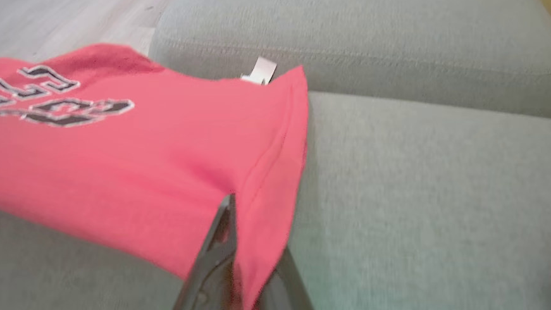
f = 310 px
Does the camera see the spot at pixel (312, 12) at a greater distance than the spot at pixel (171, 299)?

yes

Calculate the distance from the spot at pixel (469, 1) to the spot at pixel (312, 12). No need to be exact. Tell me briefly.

approx 20 cm

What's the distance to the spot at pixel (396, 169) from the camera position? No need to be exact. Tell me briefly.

Around 22 cm.

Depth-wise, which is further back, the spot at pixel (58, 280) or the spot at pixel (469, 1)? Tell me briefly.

Looks like the spot at pixel (469, 1).

